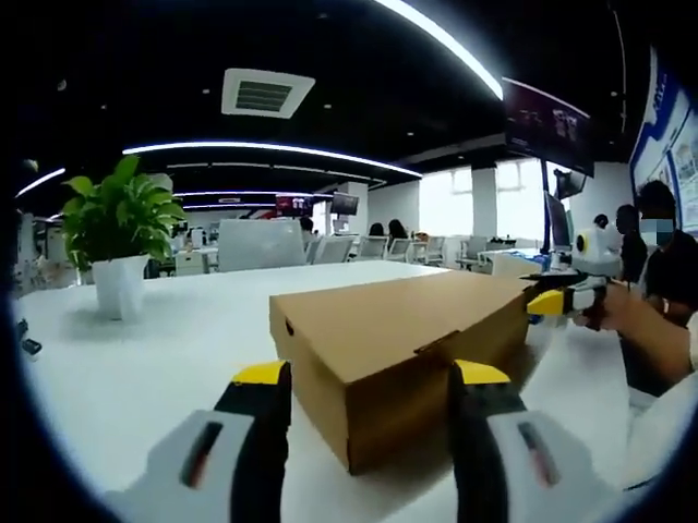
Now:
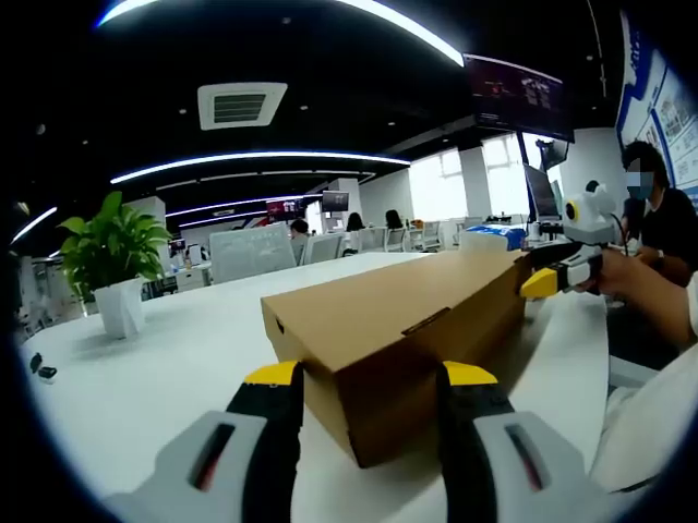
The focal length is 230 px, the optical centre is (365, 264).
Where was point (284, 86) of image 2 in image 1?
[311, 82]
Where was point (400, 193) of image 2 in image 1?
[409, 204]
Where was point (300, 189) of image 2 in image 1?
[309, 187]
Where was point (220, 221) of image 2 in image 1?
[225, 208]
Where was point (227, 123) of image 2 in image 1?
[248, 110]
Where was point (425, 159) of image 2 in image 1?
[438, 174]
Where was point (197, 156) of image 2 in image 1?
[213, 139]
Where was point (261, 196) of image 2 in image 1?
[270, 189]
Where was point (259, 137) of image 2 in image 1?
[277, 130]
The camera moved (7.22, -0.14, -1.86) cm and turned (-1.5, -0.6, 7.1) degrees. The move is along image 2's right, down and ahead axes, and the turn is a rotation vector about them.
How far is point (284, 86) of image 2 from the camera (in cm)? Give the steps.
Same point in image 1: (311, 82)
Lens distortion: too large to triangulate
Estimated depth ~ 172.2 cm
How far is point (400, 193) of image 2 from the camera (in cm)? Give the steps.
Same point in image 1: (409, 204)
Lens distortion: small
With the camera's turn undone = (409, 204) rotated by (1.5, 0.6, -7.1) degrees = (404, 192)
Disparity in x = 404 - 400 = 4 px, too small to triangulate
Estimated depth ~ 569.3 cm
